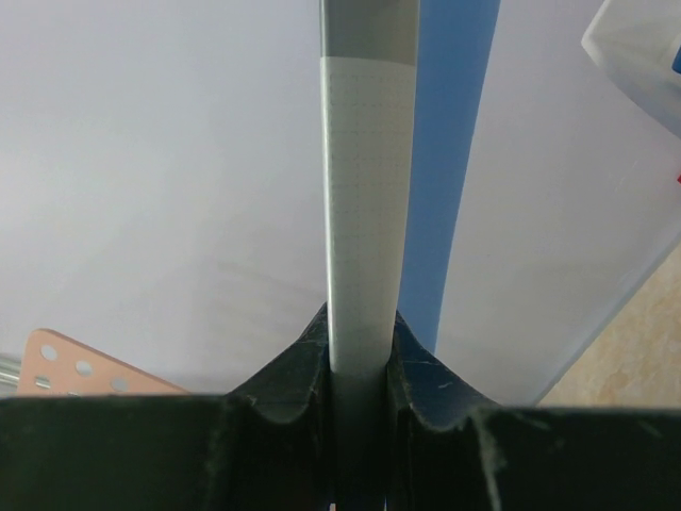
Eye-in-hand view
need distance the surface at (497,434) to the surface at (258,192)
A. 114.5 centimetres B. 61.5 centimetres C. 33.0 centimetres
B. 61.5 centimetres
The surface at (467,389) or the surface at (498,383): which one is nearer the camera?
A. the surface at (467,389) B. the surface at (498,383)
A. the surface at (467,389)
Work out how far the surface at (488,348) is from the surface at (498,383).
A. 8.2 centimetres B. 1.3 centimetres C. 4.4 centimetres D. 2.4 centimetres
A. 8.2 centimetres
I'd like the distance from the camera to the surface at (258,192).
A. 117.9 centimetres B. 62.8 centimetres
B. 62.8 centimetres
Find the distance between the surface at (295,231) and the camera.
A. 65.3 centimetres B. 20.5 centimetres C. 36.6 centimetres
A. 65.3 centimetres
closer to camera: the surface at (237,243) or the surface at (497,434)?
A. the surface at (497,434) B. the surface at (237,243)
A. the surface at (497,434)
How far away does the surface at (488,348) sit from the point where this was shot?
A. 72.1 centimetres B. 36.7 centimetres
A. 72.1 centimetres
